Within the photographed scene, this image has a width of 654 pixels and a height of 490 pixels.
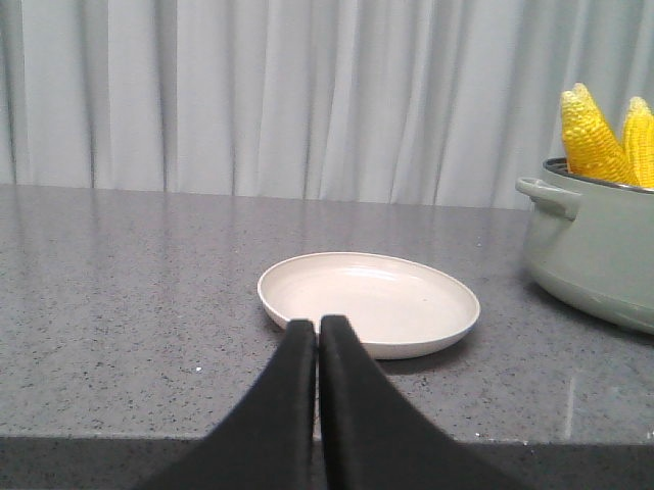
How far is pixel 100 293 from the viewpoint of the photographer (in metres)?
0.48

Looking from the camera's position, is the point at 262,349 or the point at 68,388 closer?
the point at 68,388

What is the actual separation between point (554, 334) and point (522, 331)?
2.7 centimetres

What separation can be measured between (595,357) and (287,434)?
1.400ft

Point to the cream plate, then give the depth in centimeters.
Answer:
(368,300), 48.2 centimeters

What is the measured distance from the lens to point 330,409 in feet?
0.28

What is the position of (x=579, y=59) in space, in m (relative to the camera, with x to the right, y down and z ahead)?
(0.447, -0.278, 0.871)

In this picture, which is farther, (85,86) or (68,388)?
(85,86)

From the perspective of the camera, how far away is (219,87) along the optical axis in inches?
33.67

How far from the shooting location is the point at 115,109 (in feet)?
2.79

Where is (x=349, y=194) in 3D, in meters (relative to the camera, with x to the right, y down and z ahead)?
(0.058, -0.050, 0.922)

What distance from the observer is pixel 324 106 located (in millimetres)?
887

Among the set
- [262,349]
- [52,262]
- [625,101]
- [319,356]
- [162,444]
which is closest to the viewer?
[319,356]

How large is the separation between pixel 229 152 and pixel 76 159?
0.26m

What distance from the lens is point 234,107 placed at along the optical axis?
88.0 cm

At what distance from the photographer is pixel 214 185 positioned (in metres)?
0.90

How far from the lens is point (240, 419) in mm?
77

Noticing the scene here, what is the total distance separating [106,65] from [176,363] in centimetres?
65.1
